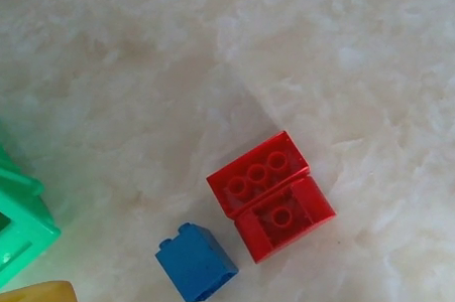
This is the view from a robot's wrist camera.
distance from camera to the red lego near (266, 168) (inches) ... 10.7
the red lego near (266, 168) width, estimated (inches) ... 1.3
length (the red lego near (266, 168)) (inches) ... 2.5
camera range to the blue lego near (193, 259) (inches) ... 9.7
